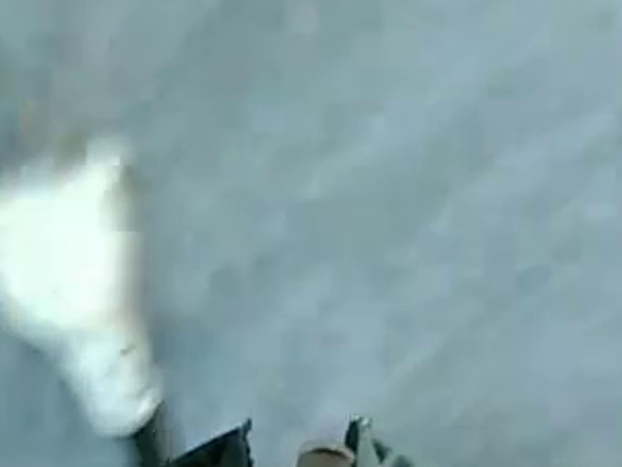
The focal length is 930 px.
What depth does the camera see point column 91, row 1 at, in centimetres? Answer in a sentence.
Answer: Point column 91, row 1 lies at roughly 11 centimetres from the camera.
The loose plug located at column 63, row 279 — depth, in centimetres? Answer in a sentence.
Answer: From where the picture was taken, the loose plug located at column 63, row 279 is about 12 centimetres away.
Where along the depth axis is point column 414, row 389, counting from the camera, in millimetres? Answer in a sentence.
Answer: In camera coordinates, point column 414, row 389 has a depth of 136 millimetres.
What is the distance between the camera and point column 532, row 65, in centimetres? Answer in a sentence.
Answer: The distance from the camera to point column 532, row 65 is 12 centimetres.
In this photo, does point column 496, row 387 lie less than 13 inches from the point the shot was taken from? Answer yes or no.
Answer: Yes.
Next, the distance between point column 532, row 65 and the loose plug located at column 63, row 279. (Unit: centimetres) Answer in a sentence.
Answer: The distance from point column 532, row 65 to the loose plug located at column 63, row 279 is 7 centimetres.
